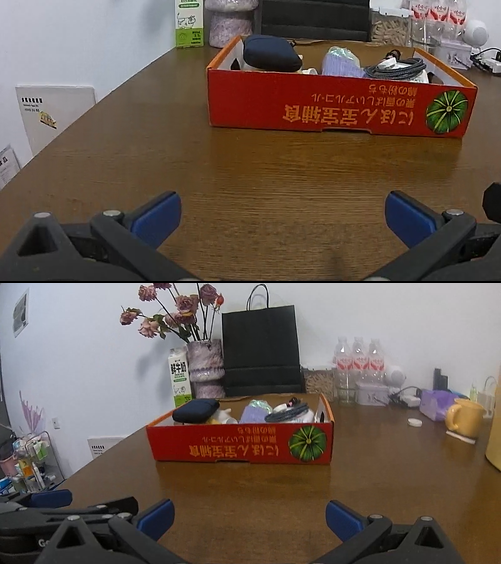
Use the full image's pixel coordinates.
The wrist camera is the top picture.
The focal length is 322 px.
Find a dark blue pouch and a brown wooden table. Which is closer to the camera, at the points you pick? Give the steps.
Dark blue pouch: at (271, 54), depth ≈ 39.0 cm
Brown wooden table: at (243, 192), depth ≈ 27.7 cm
Depths: 27.7 < 39.0
Closer to the camera: brown wooden table
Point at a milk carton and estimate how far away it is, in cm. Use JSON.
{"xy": [190, 3], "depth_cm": 76.0}
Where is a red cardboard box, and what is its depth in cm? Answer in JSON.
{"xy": [338, 106], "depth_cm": 36.7}
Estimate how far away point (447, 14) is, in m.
0.791
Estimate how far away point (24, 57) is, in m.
0.922
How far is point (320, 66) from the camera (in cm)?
58.1
